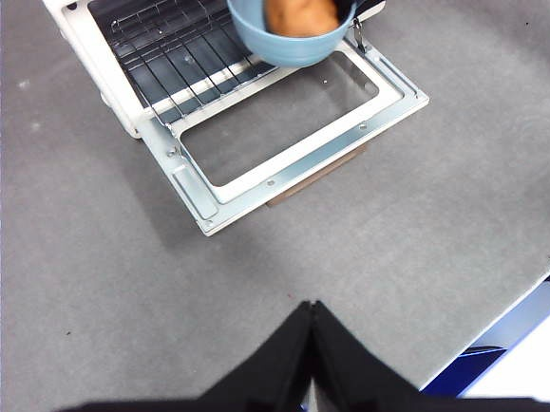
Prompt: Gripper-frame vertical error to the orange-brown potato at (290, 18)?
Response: Move the gripper 118 mm up.

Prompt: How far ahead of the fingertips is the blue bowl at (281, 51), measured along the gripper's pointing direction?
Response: 357 mm.

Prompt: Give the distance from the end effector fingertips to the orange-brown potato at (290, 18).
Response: Estimated at 406 mm.

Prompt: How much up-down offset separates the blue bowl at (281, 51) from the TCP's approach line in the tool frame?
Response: I'd say 85 mm up.

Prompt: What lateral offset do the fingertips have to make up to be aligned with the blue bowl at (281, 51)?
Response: Approximately 30 mm to the left.

